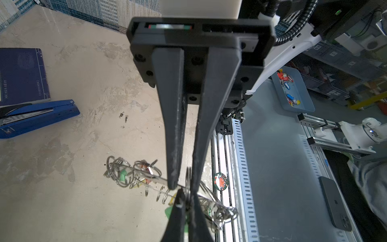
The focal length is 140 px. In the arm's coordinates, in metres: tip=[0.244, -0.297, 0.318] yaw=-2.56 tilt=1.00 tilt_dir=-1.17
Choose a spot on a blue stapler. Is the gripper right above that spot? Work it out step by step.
Blue stapler: at (37, 117)
Going straight down, the gripper lands at: (184, 195)
Gap right in the picture ≈ -0.288 m
Gap up in the picture ≈ 0.158 m
Picture right, in the arm's axes = (cos(yaw), sin(yaw)) = (cos(-2.56), sin(-2.56)) = (-0.836, -0.549)
Picture up, in the arm's axes = (-sin(yaw), cos(yaw)) = (0.549, -0.836)
Move = gap right × picture right + gap up × picture up = -0.288 × (-0.836, -0.549) + 0.158 × (0.549, -0.836) = (0.328, 0.026) m
Goal = tip + move = (0.244, -0.297) + (0.328, 0.026) = (0.572, -0.271) m
Length of the move = √(0.328² + 0.026²) = 0.329 m
Lined up (within 0.02 m)? 0.329 ≥ 0.02, so no
